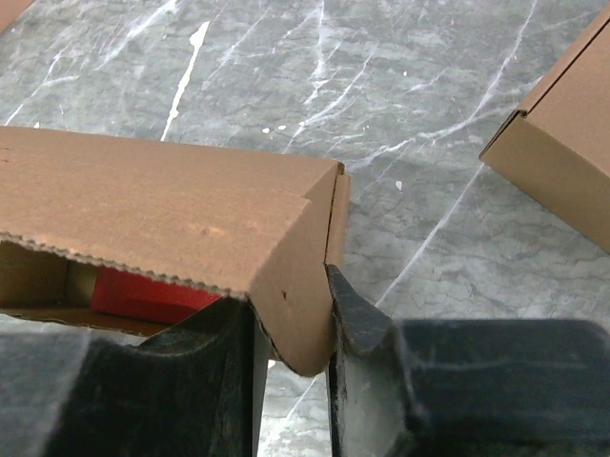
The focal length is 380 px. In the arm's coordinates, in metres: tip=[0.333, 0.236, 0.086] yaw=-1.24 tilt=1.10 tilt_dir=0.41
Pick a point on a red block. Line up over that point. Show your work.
Red block: pixel (124, 294)
Going straight down, the gripper lands at: (304, 268)
Offset right in the picture: about -0.115 m
Offset up in the picture: about -0.009 m
Picture right, in the arm's axes = (cos(yaw), sin(yaw)) = (cos(-1.24), sin(-1.24)) = (0.325, -0.946)
Picture up, in the arm's axes = (-sin(yaw), cos(yaw)) = (0.946, 0.325)
Move = offset right * picture right + offset up * picture up = -0.115 * (0.325, -0.946) + (-0.009) * (0.946, 0.325) = (-0.046, 0.106) m
New position = tip + move = (0.333, 0.236) + (-0.046, 0.106) = (0.287, 0.342) m
Distance to move = sqrt((-0.046)^2 + 0.106^2) = 0.116 m
Lined up to begin with (within 0.02 m)? 0.116 >= 0.02, so no
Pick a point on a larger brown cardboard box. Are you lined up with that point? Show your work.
Larger brown cardboard box: pixel (549, 148)
Going straight down, the gripper lands at: (304, 268)
Offset right in the picture: about 0.109 m
Offset up in the picture: about 0.056 m
Picture right, in the arm's axes = (cos(yaw), sin(yaw)) = (cos(-1.24), sin(-1.24)) = (0.325, -0.946)
Picture up, in the arm's axes = (-sin(yaw), cos(yaw)) = (0.946, 0.325)
Move = offset right * picture right + offset up * picture up = 0.109 * (0.325, -0.946) + 0.056 * (0.946, 0.325) = (0.088, -0.085) m
New position = tip + move = (0.333, 0.236) + (0.088, -0.085) = (0.421, 0.151) m
Distance to move = sqrt(0.088^2 + (-0.085)^2) = 0.122 m
Lined up (within 0.02 m)? 0.122 >= 0.02, so no
